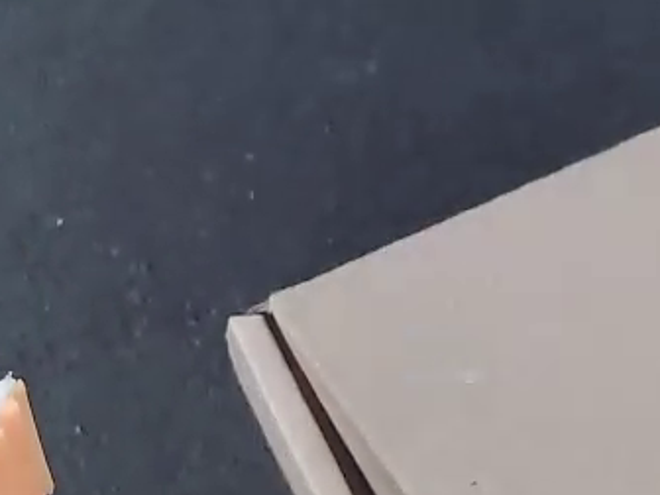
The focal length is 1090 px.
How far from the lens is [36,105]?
0.934 feet

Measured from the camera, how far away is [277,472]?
26.5 cm

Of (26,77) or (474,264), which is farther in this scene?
(26,77)

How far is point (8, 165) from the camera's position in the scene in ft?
0.917

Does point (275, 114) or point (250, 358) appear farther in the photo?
point (275, 114)

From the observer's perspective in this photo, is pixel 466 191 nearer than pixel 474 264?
No

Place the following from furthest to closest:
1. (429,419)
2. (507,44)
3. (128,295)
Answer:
(507,44)
(128,295)
(429,419)

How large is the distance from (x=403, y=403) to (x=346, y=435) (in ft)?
0.035

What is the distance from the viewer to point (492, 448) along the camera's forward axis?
0.162 meters

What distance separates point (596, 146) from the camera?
29.5cm

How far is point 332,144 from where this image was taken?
28.8cm

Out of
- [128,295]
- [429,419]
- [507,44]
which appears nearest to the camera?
[429,419]

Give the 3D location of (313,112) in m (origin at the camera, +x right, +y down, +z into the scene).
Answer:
(-0.005, -0.036, 0.290)

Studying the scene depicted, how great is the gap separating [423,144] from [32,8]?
0.390 ft

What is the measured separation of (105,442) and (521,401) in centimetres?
13.2

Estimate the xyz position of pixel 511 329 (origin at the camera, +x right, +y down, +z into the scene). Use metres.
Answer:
(0.030, 0.013, 0.176)

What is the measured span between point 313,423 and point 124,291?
10.8 centimetres

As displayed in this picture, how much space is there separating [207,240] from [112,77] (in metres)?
0.054

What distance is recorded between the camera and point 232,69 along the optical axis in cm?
29.2

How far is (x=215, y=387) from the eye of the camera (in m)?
0.269

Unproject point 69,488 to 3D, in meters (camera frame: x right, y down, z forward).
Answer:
(-0.067, 0.060, 0.259)

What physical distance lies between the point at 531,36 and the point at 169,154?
0.107 metres

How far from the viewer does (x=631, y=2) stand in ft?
1.010
